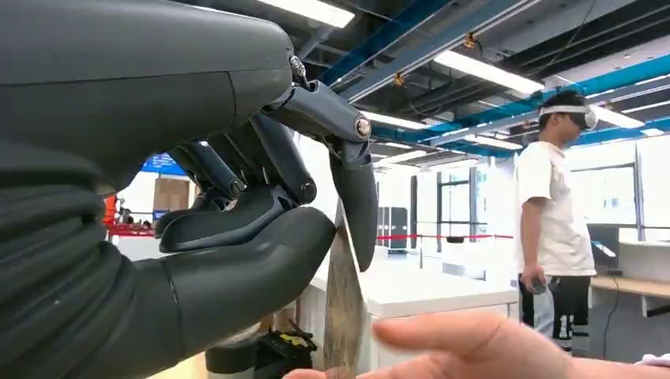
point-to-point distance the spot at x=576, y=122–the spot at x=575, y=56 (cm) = 204
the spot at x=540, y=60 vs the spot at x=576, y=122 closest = spot at x=576, y=122
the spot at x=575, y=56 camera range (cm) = 314
